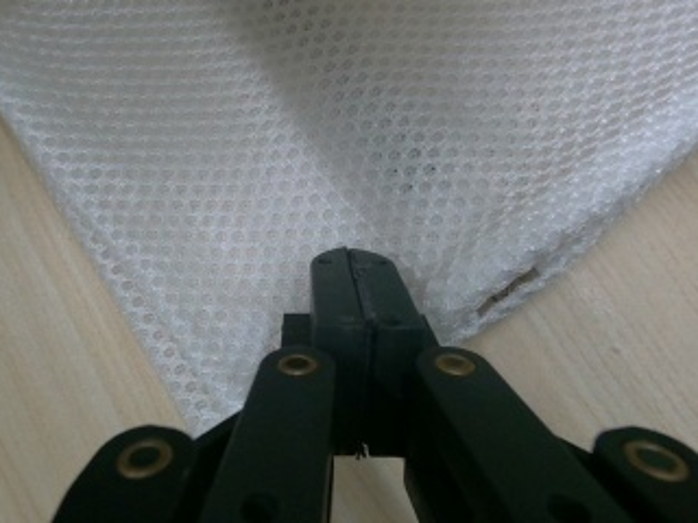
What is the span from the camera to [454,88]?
12.1 cm

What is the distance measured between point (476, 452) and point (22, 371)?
0.381 ft

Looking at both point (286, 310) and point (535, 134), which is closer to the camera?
point (286, 310)

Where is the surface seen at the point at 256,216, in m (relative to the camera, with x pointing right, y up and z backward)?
(-0.022, 0.011, -0.110)

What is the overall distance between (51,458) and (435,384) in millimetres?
102

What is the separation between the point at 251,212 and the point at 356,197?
0.025m

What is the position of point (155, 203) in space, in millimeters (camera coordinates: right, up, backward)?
(-47, 14, -113)

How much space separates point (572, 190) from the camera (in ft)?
0.375

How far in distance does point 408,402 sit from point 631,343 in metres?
0.066

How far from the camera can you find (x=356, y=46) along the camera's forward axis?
0.404 feet

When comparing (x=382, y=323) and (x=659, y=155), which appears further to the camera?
(x=659, y=155)

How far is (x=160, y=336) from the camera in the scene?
111 millimetres

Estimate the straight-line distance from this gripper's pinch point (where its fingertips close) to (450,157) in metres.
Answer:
0.041

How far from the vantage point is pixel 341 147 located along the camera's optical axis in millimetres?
119

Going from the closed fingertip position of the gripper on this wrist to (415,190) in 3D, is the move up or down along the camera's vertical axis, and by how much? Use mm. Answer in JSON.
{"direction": "up", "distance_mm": 24}

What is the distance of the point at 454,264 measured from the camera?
0.332 feet

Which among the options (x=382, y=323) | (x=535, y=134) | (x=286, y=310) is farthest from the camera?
(x=535, y=134)

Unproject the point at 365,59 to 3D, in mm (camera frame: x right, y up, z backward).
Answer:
(4, 52, -122)

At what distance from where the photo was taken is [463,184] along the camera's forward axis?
0.380ft

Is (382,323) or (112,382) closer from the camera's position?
(382,323)

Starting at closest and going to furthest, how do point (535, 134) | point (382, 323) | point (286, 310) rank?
point (382, 323) → point (286, 310) → point (535, 134)

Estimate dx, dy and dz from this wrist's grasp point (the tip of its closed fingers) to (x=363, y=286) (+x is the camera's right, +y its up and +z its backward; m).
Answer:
(0.004, 0.002, 0.029)

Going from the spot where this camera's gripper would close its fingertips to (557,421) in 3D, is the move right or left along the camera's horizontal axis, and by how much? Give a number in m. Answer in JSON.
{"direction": "right", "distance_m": 0.047}

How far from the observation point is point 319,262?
9.3 cm

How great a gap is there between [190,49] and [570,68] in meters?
0.097

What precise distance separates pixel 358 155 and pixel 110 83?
6.6 centimetres

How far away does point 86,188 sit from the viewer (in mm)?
98
